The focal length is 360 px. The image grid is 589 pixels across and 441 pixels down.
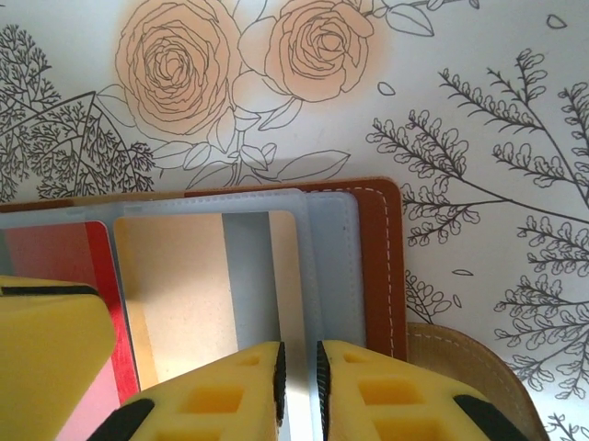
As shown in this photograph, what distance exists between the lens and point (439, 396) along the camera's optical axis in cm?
6.2

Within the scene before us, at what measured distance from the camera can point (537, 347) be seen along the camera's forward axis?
92 millimetres

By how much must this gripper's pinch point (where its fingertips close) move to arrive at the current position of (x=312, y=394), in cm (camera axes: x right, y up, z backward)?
(0.3, -1.2, -0.4)

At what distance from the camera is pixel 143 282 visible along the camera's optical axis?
0.338 ft

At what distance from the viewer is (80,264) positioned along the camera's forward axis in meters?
0.109

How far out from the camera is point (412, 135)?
3.52 inches

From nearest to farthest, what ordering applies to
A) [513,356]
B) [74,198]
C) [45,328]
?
1. [45,328]
2. [513,356]
3. [74,198]

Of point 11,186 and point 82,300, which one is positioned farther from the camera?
point 11,186

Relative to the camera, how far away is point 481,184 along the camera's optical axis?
8.8 cm

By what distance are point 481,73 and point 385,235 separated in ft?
0.144

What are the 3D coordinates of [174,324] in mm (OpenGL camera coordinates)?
(-35, -30, -102)

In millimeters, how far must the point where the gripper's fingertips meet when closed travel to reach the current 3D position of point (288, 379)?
10

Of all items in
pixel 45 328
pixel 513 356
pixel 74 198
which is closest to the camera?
pixel 45 328

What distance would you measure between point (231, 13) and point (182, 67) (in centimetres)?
2.0

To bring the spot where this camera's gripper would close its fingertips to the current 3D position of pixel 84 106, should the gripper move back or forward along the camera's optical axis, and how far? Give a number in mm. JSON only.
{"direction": "forward", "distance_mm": 18}

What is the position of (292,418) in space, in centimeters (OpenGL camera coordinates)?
(-0.1, -5.6, -10.0)

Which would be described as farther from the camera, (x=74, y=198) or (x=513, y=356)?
(x=74, y=198)

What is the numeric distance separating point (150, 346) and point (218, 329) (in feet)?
0.080

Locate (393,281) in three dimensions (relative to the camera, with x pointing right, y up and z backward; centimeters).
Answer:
(2.4, -1.5, -9.0)

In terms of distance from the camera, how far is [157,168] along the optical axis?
0.109 metres

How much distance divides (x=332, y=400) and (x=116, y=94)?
0.103m

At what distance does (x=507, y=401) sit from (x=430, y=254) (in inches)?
1.65

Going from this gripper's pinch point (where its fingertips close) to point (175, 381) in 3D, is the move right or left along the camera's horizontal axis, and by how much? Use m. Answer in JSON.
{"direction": "left", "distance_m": 0.025}

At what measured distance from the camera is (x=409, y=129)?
8.9cm

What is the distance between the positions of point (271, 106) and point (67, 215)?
7.0 cm

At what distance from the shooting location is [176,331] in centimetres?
10.3
